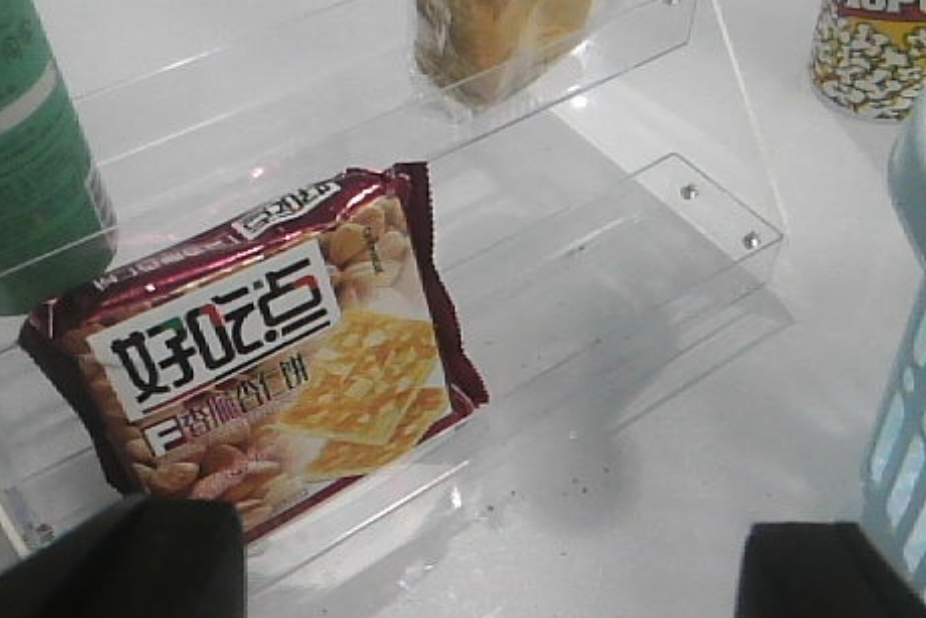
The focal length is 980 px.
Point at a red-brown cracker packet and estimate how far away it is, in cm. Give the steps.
Position in the image: (260, 363)
Endpoints: (95, 443), (443, 290)
Apparent span = √((443 - 95)² + (443 - 290)²) = 380 px
Real span ≈ 13.6 cm
Distance from the camera = focal length · real span / apparent span = 980 · 13.6 / 380 = 35.1 cm
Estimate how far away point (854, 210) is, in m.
0.531
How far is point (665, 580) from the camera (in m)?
0.393
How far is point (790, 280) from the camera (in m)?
0.499
